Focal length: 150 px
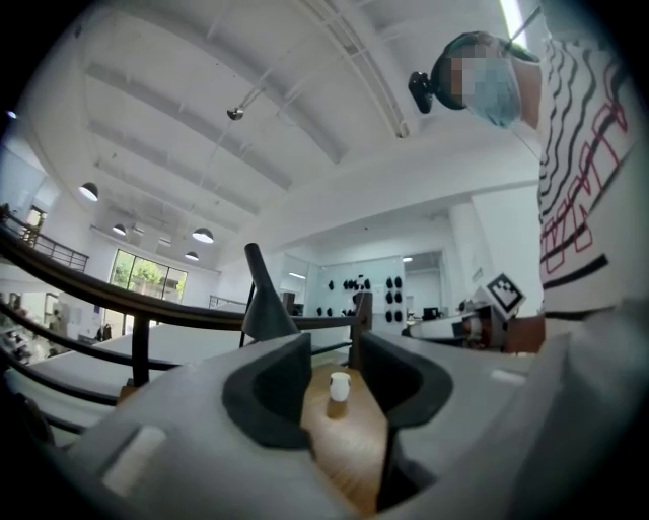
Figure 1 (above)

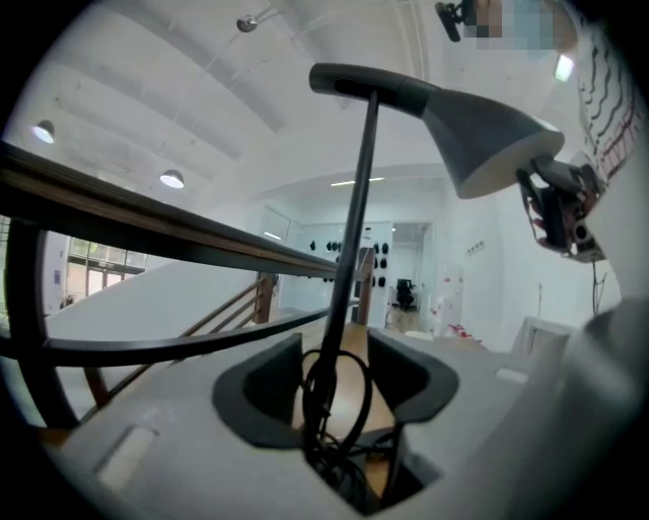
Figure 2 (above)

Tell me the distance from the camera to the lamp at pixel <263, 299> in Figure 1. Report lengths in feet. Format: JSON {"value_ft": 1.2}
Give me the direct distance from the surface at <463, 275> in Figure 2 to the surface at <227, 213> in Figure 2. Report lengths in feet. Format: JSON {"value_ft": 16.5}
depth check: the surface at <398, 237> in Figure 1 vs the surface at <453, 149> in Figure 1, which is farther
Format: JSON {"value": "surface at <398, 237> in Figure 1"}
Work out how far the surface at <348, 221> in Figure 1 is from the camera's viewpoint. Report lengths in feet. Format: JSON {"value_ft": 7.2}
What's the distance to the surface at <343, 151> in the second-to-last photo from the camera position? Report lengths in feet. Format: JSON {"value_ft": 8.9}
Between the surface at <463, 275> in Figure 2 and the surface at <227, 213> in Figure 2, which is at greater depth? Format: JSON {"value": "surface at <227, 213> in Figure 2"}
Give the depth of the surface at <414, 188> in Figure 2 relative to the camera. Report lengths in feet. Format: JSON {"value_ft": 11.7}
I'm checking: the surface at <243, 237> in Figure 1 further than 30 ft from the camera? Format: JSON {"value": false}
